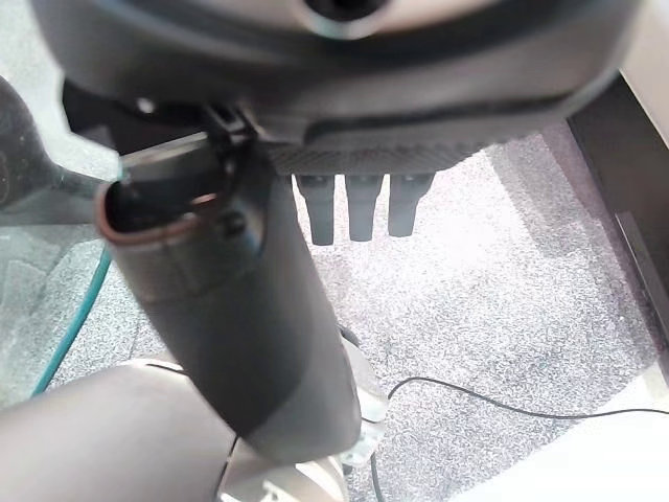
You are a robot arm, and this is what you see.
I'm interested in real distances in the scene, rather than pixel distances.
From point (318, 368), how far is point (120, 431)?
5 inches
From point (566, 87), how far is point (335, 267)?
22 inches
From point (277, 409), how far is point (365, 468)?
23 inches
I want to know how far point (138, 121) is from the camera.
2 inches
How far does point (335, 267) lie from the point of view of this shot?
24 inches
